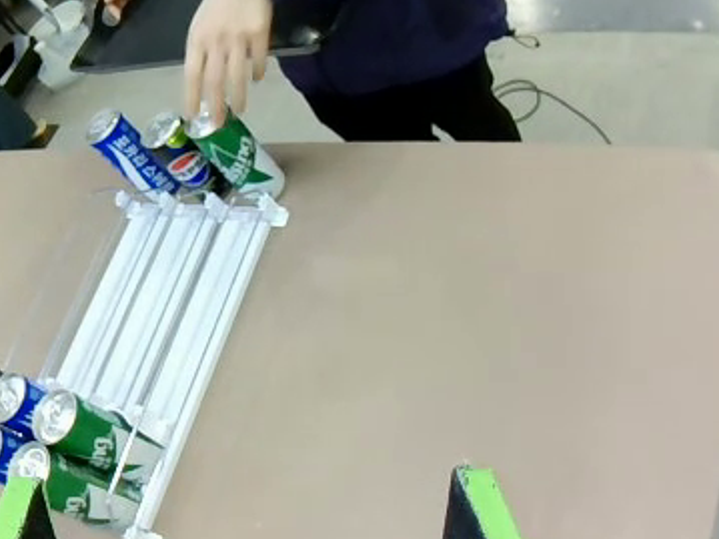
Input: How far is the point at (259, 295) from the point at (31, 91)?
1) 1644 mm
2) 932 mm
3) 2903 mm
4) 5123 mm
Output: 3
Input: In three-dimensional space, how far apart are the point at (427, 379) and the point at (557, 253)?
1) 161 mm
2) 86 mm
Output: 1
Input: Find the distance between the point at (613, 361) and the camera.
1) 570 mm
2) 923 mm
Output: 1
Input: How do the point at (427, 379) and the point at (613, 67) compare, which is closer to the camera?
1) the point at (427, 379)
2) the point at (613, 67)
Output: 1
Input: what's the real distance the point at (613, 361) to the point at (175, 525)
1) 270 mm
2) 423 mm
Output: 2
